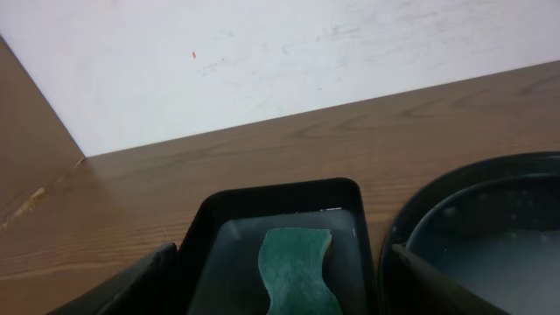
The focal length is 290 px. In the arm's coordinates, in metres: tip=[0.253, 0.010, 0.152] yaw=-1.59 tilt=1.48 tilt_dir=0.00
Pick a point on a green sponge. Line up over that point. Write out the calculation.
Green sponge: pixel (293, 266)
Going straight down, the gripper lands: below the image
Offset right in the image ≈ -0.018 m
Offset up in the image ≈ 0.101 m
Image right, in the arm's axes = (cos(yaw), sin(yaw)) = (cos(-1.59), sin(-1.59)) = (-0.019, -1.000)
Image up, in the arm's axes = (-sin(yaw), cos(yaw)) = (1.000, -0.019)
Move = offset right × image right + offset up × image up = -0.018 × (-0.019, -1.000) + 0.101 × (1.000, -0.019) = (0.101, 0.016) m
New position = tip + move = (0.253, 0.010) + (0.101, 0.016) = (0.354, 0.026) m
Distance to move = √(0.101² + 0.016²) = 0.102 m
Lined up already (within 0.02 m)? 0.102 ≥ 0.02, so no
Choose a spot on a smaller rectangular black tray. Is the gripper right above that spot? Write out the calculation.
Smaller rectangular black tray: pixel (211, 236)
Going straight down, the gripper lands: below the image
Offset right in the image ≈ -0.122 m
Offset up in the image ≈ 0.181 m
Image right, in the arm's axes = (cos(yaw), sin(yaw)) = (cos(-1.59), sin(-1.59)) = (-0.019, -1.000)
Image up, in the arm's axes = (-sin(yaw), cos(yaw)) = (1.000, -0.019)
Move = offset right × image right + offset up × image up = -0.122 × (-0.019, -1.000) + 0.181 × (1.000, -0.019) = (0.183, 0.119) m
New position = tip + move = (0.253, 0.010) + (0.183, 0.119) = (0.436, 0.129) m
Distance to move = √(0.183² + 0.119²) = 0.218 m
Lined up (within 0.02 m)? 0.218 ≥ 0.02, so no
